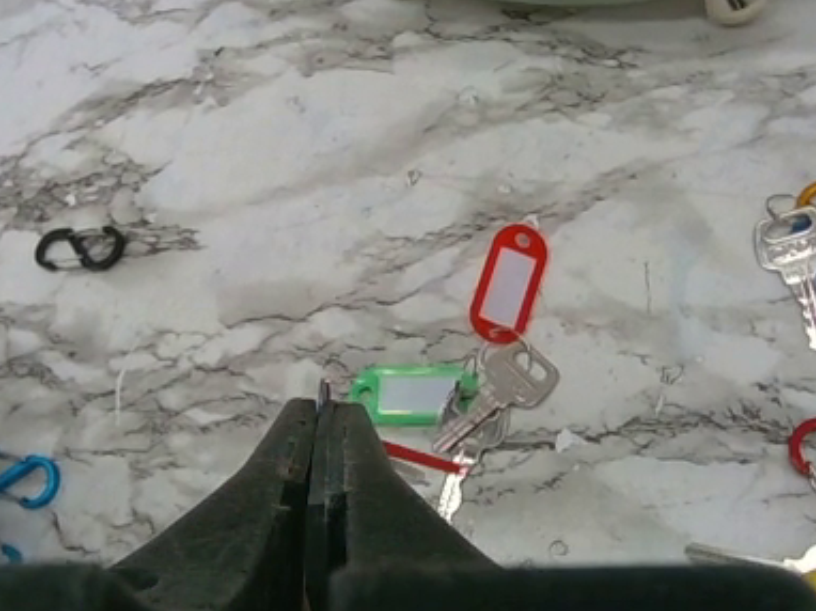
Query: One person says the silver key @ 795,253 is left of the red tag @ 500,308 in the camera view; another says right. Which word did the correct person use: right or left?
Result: right
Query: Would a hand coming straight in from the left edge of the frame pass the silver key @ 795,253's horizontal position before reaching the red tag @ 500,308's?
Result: no
